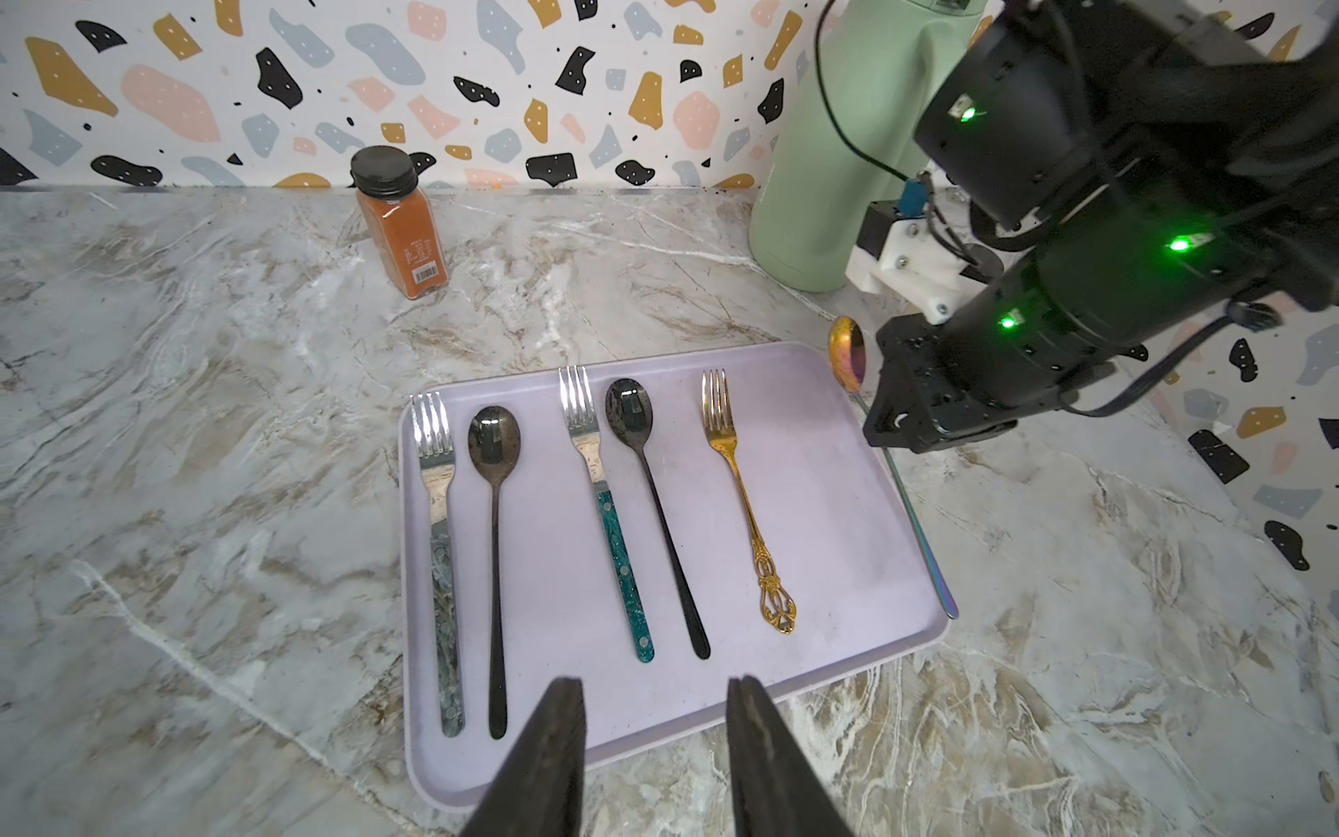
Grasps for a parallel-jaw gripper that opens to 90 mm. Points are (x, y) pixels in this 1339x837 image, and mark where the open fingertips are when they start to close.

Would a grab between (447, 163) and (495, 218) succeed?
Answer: No

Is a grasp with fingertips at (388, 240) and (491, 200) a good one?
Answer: No

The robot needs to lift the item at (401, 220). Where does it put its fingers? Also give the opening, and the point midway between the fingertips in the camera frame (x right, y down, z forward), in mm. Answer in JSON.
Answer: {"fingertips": [[350, 232], [439, 181]], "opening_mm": 82, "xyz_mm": [-205, -161, 361]}

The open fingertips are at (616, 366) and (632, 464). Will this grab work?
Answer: Yes

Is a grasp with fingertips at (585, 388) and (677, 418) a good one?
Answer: Yes

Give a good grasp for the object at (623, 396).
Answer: [[578, 405], [679, 419]]

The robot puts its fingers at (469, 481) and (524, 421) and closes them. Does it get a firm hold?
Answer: Yes

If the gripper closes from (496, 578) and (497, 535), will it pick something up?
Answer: No

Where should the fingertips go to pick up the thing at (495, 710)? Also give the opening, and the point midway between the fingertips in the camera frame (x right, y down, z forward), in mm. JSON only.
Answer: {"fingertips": [[475, 559], [517, 552]], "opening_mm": 27, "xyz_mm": [-114, 82, 321]}

